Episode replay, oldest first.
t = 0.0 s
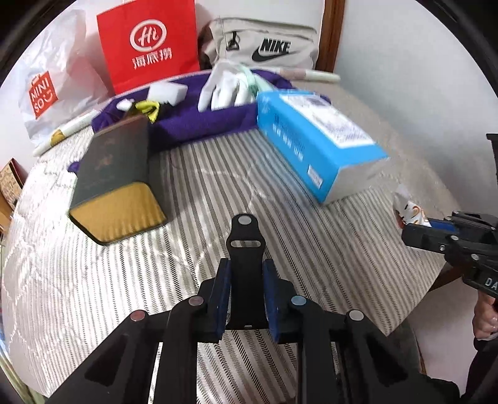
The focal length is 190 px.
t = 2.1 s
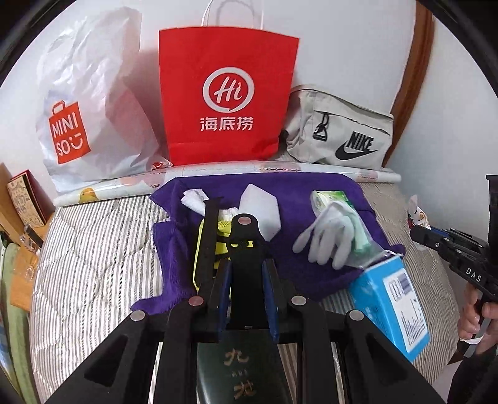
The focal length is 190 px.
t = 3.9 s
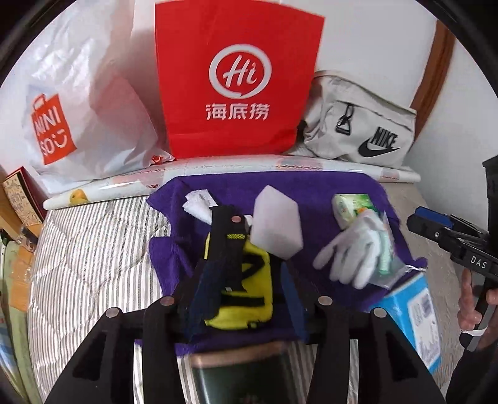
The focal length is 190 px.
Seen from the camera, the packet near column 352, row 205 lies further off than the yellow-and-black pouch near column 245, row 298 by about 9.2 centimetres.
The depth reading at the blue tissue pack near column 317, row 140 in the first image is 15.2 centimetres.
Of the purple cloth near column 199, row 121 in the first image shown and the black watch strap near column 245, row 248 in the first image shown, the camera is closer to the black watch strap.
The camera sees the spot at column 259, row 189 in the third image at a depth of 27.2 centimetres.
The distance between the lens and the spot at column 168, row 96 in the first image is 24.3 centimetres.
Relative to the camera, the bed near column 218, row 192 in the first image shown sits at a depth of 19.0 centimetres.
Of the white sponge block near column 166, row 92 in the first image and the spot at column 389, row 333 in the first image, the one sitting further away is the white sponge block near column 166, row 92 in the first image.
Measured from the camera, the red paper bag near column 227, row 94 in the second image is 27.2 centimetres away.
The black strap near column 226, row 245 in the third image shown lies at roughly 19.7 centimetres from the camera.
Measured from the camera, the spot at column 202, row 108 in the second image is 28.5 centimetres away.
